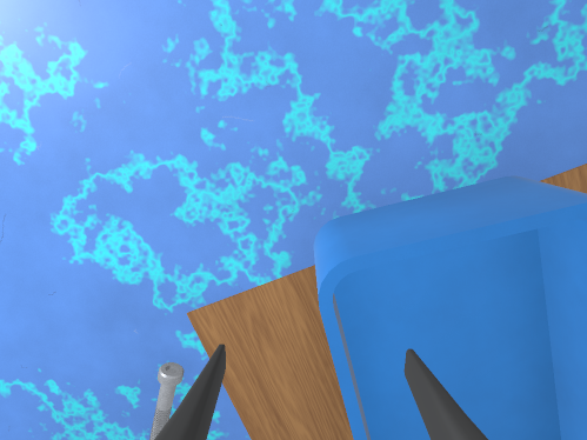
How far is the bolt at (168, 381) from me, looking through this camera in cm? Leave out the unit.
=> 29
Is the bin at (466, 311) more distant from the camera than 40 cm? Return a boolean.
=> False
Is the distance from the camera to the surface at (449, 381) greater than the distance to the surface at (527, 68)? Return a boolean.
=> True
